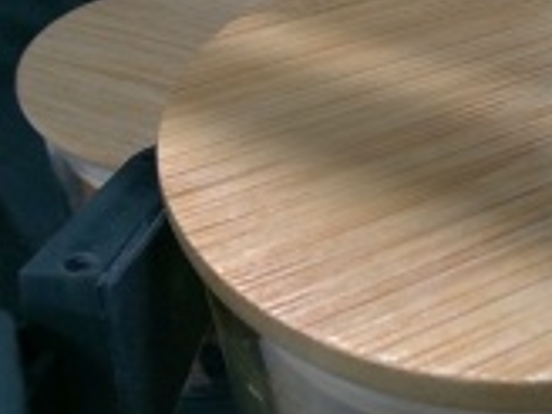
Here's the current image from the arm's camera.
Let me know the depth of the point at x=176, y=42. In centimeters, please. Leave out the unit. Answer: 16.9
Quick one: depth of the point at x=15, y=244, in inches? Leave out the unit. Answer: 9.6
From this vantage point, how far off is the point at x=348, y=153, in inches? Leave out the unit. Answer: 2.5
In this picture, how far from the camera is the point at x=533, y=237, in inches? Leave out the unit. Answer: 2.1
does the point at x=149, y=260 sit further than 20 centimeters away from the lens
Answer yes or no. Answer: No.
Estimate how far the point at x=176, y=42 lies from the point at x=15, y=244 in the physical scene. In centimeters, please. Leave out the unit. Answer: 10.7
